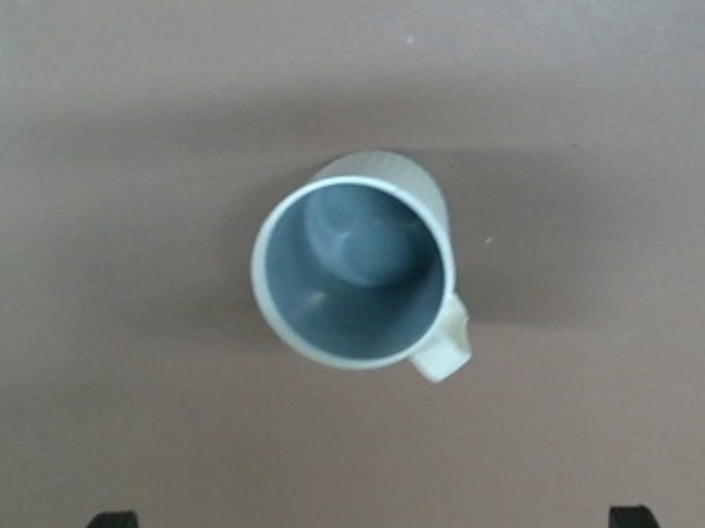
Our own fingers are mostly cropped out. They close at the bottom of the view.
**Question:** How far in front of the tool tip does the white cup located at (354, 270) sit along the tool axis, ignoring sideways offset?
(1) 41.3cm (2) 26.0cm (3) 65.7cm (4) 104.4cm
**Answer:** (2)

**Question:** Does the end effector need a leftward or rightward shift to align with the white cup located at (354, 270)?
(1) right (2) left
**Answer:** (2)

